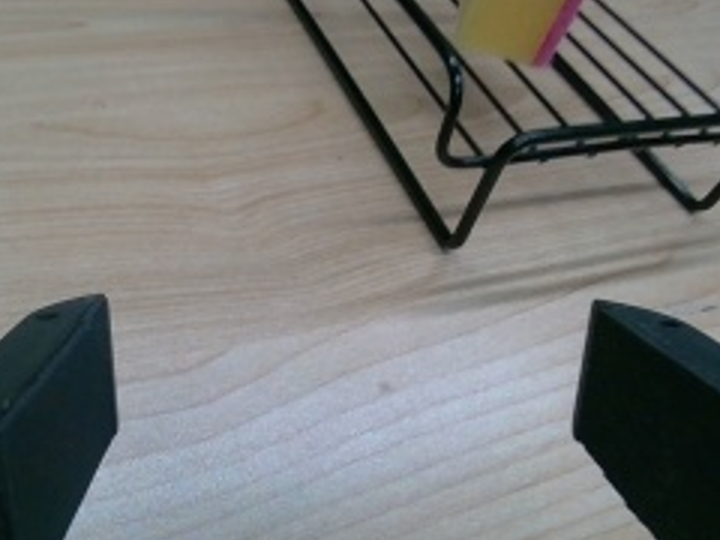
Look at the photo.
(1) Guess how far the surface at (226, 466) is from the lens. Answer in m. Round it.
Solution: Around 0.14 meters.
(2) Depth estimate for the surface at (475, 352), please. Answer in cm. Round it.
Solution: Around 18 centimeters.
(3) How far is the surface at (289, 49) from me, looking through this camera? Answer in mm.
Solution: Around 260 millimeters.
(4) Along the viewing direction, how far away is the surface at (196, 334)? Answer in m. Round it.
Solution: Around 0.16 meters.
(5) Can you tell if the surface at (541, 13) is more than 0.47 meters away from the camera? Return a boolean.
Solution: False
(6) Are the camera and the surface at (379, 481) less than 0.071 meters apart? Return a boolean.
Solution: False
